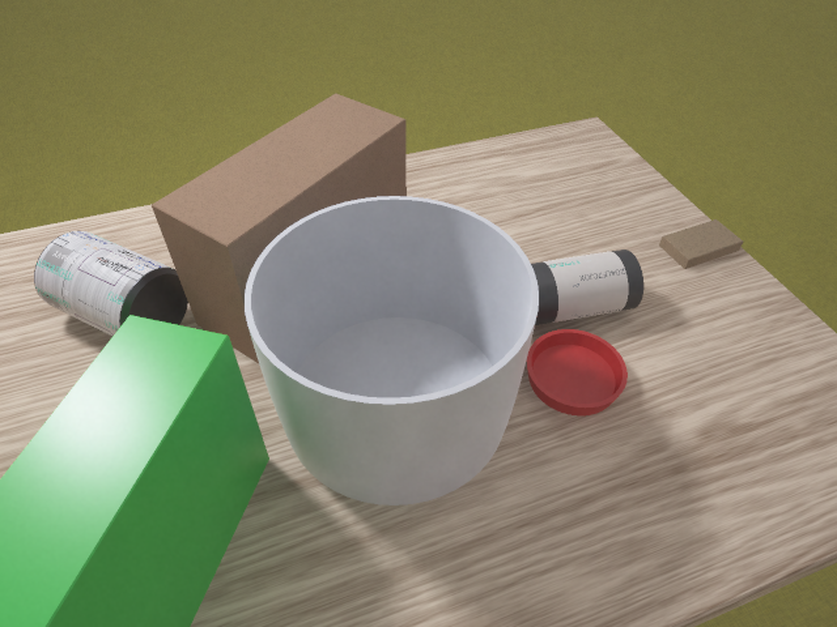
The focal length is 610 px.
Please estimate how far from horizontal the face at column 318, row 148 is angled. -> 0°
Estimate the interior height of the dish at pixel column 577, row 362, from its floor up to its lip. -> 13 mm
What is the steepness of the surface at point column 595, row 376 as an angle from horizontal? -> 0°
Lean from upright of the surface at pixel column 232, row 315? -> 0°
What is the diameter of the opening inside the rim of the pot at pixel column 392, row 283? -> 185 mm
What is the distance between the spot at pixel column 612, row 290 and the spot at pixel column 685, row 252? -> 133 mm
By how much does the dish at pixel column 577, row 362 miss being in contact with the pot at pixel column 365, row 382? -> 18 mm
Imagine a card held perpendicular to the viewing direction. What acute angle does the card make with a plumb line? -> 47°
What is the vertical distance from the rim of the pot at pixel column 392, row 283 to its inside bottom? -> 129 mm
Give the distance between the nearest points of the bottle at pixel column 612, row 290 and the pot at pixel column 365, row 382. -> 18 mm
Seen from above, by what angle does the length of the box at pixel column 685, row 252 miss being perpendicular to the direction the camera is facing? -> 24°
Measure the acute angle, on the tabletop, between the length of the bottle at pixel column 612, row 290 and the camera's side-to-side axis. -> 13°
